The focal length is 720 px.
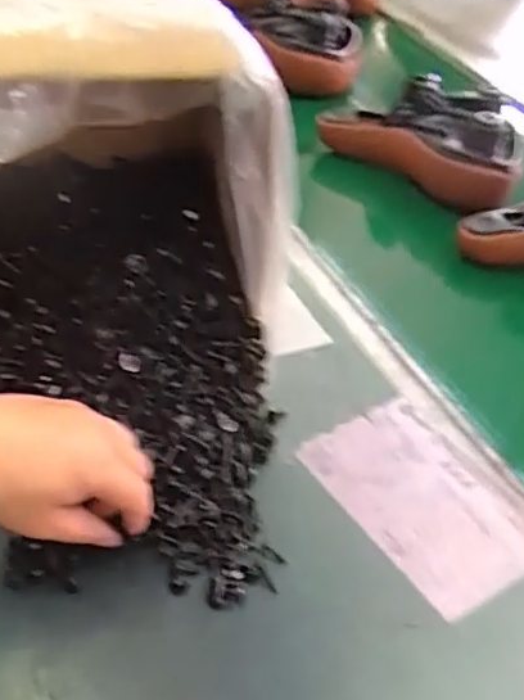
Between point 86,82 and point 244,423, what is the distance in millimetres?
262

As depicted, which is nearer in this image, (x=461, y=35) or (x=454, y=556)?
(x=454, y=556)

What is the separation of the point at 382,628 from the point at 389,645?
12mm

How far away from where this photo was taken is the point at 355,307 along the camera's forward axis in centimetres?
73.5

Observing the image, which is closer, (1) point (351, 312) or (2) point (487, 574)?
(2) point (487, 574)

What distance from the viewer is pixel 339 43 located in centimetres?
114.2

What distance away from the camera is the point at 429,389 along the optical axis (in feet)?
2.126

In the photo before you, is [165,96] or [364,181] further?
[364,181]

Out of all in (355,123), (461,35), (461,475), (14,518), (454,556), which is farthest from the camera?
(461,35)

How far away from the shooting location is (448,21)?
1.562 meters

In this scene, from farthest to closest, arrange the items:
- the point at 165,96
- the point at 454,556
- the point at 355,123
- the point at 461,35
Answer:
1. the point at 461,35
2. the point at 355,123
3. the point at 454,556
4. the point at 165,96

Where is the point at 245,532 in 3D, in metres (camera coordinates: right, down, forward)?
(-0.011, 0.131, 0.502)

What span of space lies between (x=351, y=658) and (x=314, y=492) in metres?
0.140

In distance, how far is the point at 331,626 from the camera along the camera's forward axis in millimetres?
452

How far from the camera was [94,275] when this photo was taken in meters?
0.573

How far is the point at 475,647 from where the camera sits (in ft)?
1.480

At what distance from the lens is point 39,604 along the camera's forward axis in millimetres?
448

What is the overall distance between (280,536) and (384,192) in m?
0.606

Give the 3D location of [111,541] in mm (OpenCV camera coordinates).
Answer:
(-101, 128, 466)

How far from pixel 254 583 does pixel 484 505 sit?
0.650 feet

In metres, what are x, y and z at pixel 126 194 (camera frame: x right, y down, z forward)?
(-0.113, -0.126, 0.620)

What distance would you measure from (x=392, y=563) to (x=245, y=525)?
0.107 meters

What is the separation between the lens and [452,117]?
93.5 centimetres
